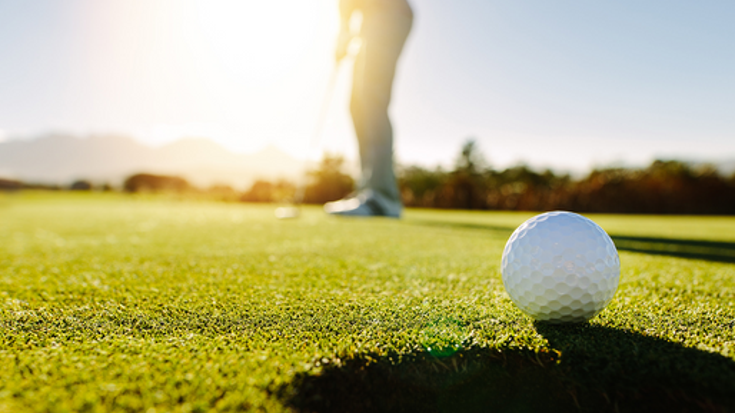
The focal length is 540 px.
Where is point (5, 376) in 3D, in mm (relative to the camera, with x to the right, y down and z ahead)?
(-914, 428, 1382)

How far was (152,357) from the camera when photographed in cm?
151

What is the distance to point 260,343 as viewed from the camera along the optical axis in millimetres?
1622

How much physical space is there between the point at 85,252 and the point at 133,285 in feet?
5.41

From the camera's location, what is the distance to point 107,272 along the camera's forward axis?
3.01m

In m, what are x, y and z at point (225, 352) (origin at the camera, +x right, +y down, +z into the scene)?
(-0.40, 0.41, 1.55)

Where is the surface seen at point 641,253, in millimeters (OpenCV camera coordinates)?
(2117, 361, 4137)

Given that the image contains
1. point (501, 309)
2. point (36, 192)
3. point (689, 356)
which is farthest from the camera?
point (36, 192)

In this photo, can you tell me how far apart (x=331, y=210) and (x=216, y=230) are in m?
2.75

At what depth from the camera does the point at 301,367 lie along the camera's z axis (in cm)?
143

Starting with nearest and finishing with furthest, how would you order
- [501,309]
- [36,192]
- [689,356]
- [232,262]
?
[689,356]
[501,309]
[232,262]
[36,192]

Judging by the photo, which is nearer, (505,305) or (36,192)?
(505,305)

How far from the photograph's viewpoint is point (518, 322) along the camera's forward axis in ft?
6.36

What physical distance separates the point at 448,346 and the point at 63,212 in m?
10.7

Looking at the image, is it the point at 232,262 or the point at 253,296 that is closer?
the point at 253,296

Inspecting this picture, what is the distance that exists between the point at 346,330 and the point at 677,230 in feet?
23.2

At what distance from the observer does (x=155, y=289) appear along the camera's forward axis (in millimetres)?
2501

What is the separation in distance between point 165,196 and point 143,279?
18.9 meters

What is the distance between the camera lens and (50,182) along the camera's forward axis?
25.0 metres

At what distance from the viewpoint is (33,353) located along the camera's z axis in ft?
5.11

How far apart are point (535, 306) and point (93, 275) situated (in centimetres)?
229

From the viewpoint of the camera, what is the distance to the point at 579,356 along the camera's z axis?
1.60m

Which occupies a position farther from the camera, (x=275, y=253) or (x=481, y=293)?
(x=275, y=253)
